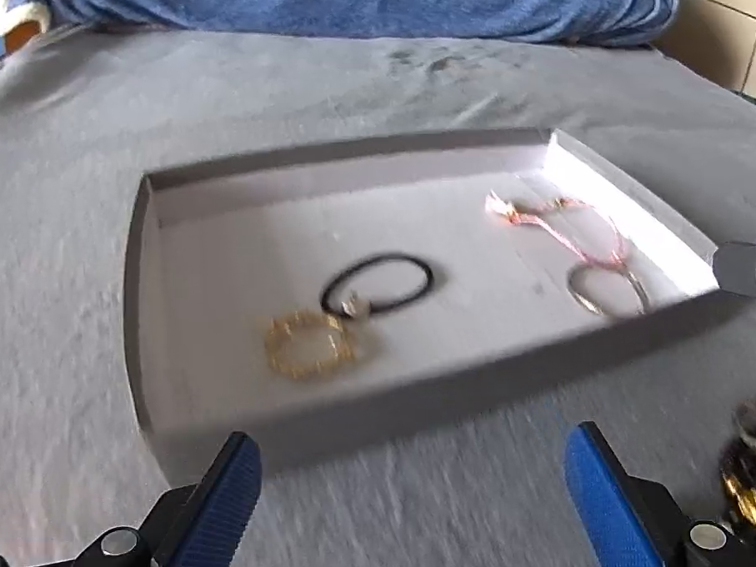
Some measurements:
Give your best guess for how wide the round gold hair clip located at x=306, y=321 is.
3.7 centimetres.
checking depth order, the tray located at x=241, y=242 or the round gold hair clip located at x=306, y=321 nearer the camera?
The round gold hair clip.
